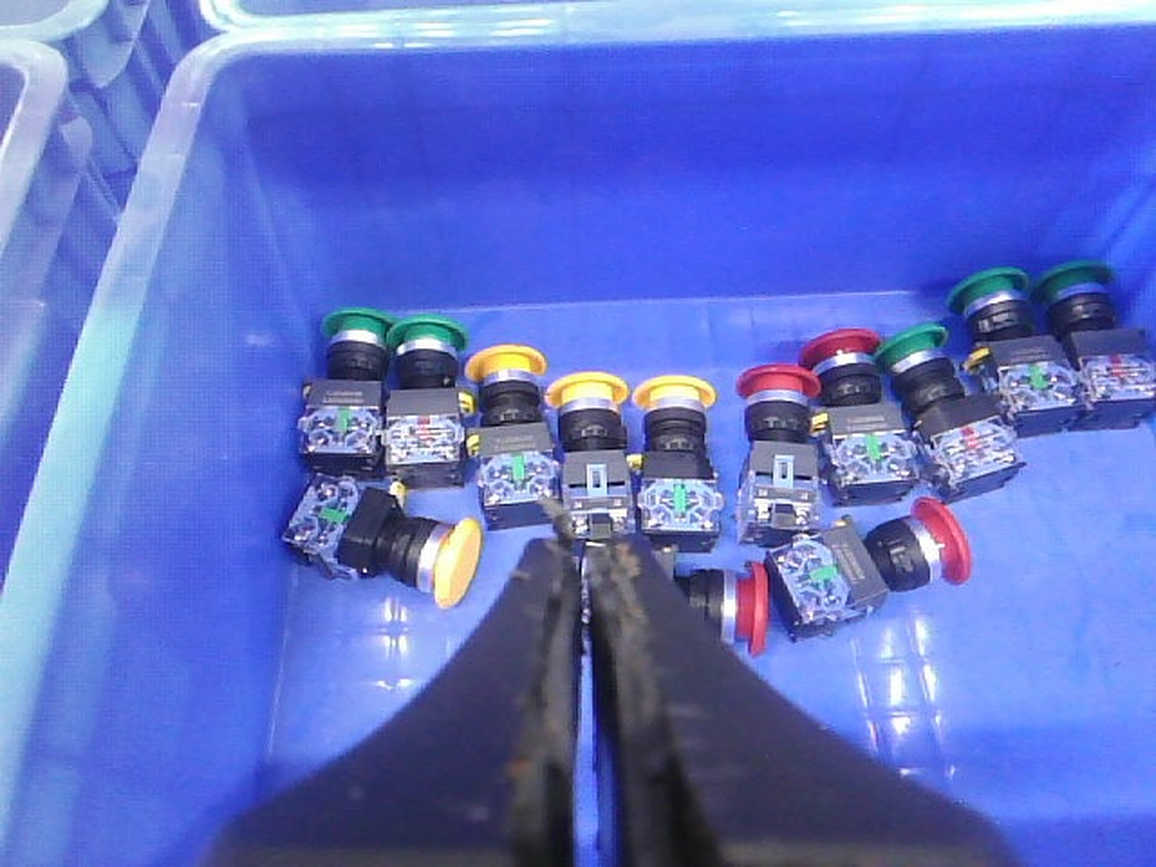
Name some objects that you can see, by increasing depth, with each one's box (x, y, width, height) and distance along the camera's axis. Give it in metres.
1. blue plastic bin: [0, 40, 117, 545], 0.322 m
2. blue plastic bin: [0, 0, 208, 200], 0.379 m
3. blue plastic bin: [0, 27, 1156, 840], 0.404 m
4. green push button switch: [874, 322, 74, 50], 0.411 m
5. green push button switch: [322, 307, 75, 38], 0.416 m
6. green push button switch: [388, 314, 80, 38], 0.417 m
7. green push button switch: [946, 267, 84, 47], 0.430 m
8. green push button switch: [1031, 260, 83, 45], 0.432 m

